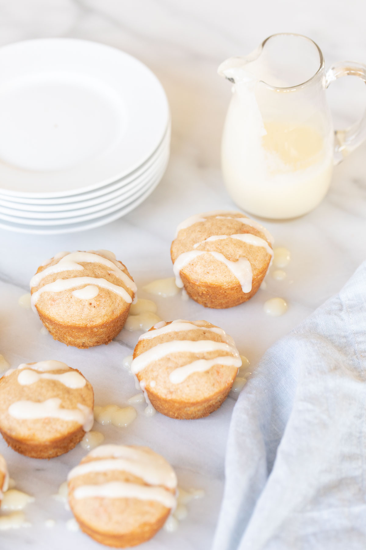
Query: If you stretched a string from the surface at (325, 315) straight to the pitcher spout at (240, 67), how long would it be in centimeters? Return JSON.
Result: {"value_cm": 19.7}
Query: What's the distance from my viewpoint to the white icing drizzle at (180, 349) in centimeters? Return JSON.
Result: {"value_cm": 56.4}
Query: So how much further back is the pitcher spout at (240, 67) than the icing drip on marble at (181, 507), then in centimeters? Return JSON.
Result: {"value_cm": 9.2}
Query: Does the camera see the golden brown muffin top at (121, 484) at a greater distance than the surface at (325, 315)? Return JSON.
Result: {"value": false}
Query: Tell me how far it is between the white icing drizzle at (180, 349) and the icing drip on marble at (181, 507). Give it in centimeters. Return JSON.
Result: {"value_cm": 10.3}
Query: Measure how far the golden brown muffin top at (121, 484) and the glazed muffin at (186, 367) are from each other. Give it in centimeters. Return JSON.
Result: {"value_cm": 9.3}
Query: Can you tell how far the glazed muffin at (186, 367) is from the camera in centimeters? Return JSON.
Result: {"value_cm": 55.8}
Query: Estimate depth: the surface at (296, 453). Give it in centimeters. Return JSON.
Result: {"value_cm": 52.0}
